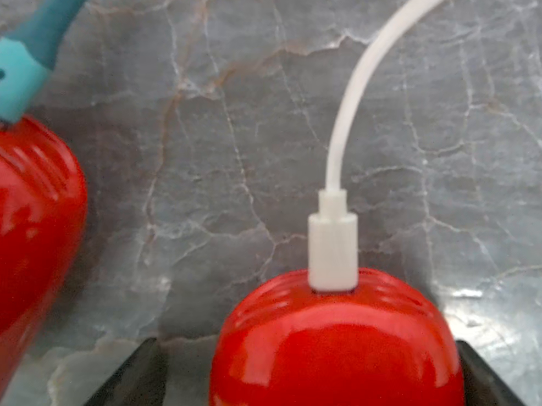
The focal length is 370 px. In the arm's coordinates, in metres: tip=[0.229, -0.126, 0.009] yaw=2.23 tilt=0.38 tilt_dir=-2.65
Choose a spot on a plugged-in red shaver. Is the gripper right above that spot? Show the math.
Plugged-in red shaver: at (335, 387)
Spot straight below the gripper: (307, 361)
Offset right in the image: about 0.003 m
Offset up in the image: about 0.015 m (measured in the arm's xy plane; from this camera angle, the point appears below the landing spot)
Image right, in the arm's axes = (cos(yaw), sin(yaw)) = (cos(2.23), sin(2.23)) = (-0.612, 0.790)
Image up, in the arm's axes = (-sin(yaw), cos(yaw)) = (-0.790, -0.612)
Move = offset right * image right + offset up * image up = 0.003 * (-0.612, 0.790) + 0.015 * (-0.790, -0.612) = (-0.014, -0.007) m
Goal = tip + move = (0.229, -0.126) + (-0.014, -0.007) = (0.215, -0.133) m
Distance to move = sqrt((-0.014)^2 + (-0.007)^2) = 0.016 m
Lined up (within 0.02 m)? 0.016 < 0.02, so yes
